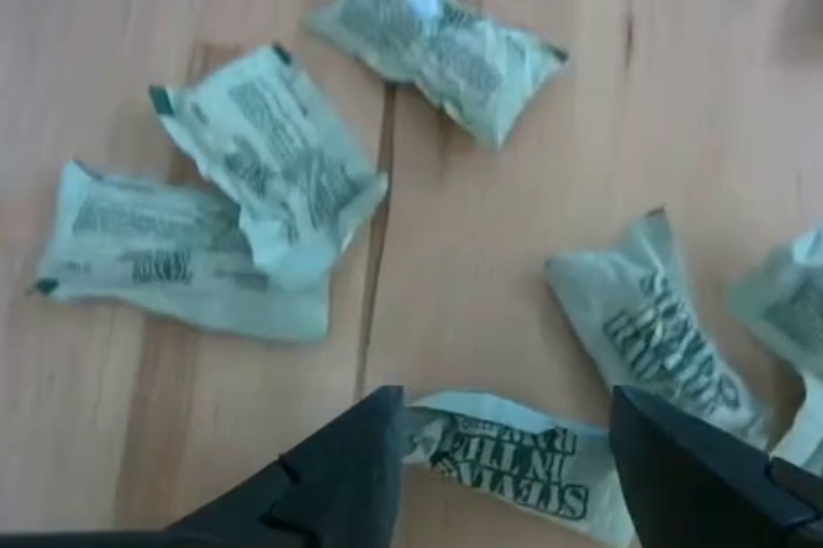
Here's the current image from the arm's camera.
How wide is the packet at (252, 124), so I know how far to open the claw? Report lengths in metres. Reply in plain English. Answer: Width-wise, the packet at (252, 124) comes in at 0.029m.
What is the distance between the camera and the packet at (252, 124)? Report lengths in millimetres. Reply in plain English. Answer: The depth of the packet at (252, 124) is 121mm.
